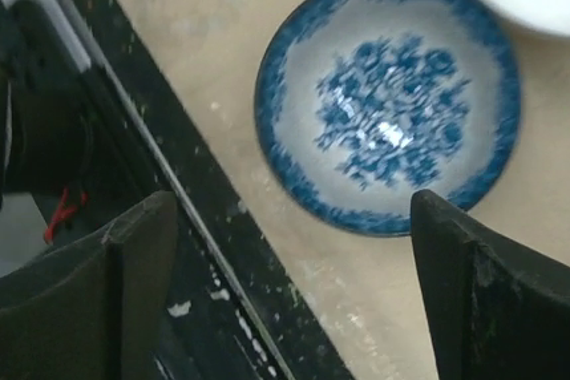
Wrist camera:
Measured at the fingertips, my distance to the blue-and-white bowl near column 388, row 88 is one hundred forty-four millimetres.
